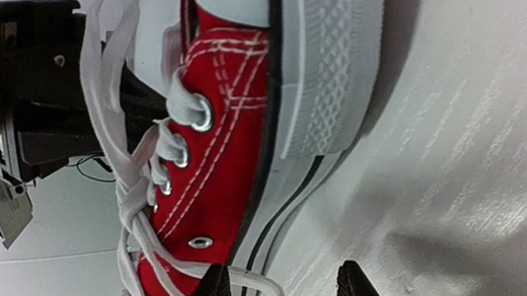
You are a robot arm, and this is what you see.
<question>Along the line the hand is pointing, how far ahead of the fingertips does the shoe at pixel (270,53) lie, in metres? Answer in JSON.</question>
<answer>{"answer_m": 0.011}</answer>
